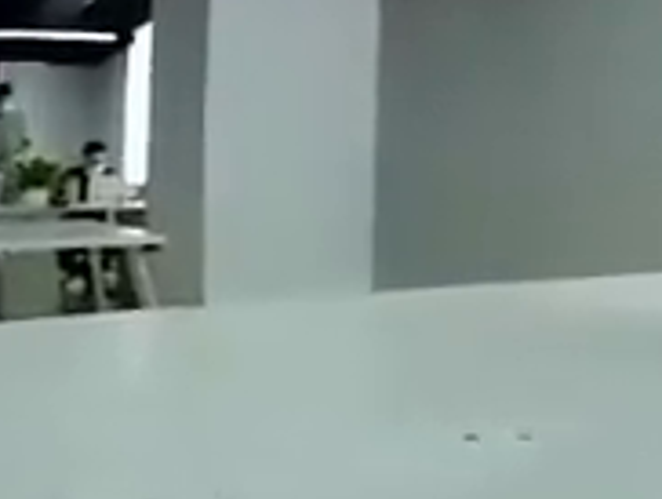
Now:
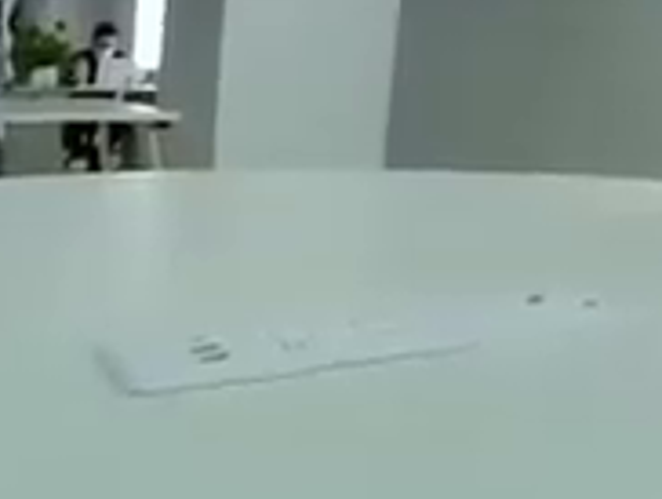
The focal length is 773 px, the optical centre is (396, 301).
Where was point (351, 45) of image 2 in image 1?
[329, 156]
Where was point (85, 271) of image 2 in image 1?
[58, 428]
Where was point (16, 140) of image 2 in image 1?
[12, 265]
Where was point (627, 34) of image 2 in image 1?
[600, 123]
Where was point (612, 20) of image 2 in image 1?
[585, 109]
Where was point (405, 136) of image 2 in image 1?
[392, 240]
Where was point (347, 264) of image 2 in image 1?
[301, 408]
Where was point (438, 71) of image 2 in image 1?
[419, 173]
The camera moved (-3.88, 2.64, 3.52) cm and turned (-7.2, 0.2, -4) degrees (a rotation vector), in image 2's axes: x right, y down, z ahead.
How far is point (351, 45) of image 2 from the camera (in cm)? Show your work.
Same point in image 1: (329, 156)
Lens distortion: too large to triangulate
Depth ≈ 258.6 cm
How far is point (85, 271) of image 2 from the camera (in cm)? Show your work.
Same point in image 1: (58, 428)
Lens distortion: too large to triangulate
Depth ≈ 43.2 cm
